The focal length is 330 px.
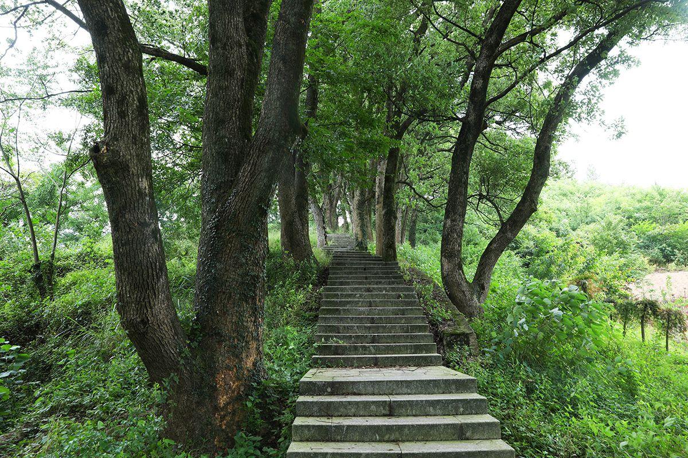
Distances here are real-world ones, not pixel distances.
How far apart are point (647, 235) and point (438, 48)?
27875 millimetres

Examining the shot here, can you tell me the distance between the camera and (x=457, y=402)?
4.62 metres

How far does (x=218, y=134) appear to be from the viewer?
471cm

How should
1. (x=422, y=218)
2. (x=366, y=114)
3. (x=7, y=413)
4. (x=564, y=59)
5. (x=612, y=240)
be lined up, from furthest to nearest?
(x=422, y=218)
(x=612, y=240)
(x=366, y=114)
(x=564, y=59)
(x=7, y=413)

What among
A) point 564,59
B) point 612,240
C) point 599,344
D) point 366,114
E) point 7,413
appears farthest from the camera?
point 612,240

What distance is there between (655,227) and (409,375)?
31.9 metres

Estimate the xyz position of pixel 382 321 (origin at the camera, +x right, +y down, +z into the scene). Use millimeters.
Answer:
(862, 2095, 7418)

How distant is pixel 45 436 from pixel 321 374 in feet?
11.7

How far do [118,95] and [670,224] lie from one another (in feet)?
121

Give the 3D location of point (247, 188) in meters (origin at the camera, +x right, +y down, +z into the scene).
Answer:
(-1.30, -0.55, 4.41)

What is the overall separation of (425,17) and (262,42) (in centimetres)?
701

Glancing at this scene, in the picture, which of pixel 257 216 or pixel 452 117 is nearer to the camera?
pixel 257 216

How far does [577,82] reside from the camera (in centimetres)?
741

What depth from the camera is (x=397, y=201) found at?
16.2 m

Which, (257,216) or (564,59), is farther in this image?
(564,59)

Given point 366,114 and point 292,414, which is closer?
point 292,414

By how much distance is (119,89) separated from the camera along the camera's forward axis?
11.6 ft

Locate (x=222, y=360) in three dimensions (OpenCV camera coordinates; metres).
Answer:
(-1.56, 1.70, 4.21)

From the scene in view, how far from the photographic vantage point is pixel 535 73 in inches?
337

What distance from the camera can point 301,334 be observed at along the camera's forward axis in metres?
6.82

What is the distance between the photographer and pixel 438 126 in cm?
1036

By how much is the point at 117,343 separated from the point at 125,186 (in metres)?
4.33

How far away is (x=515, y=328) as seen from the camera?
6.48 m
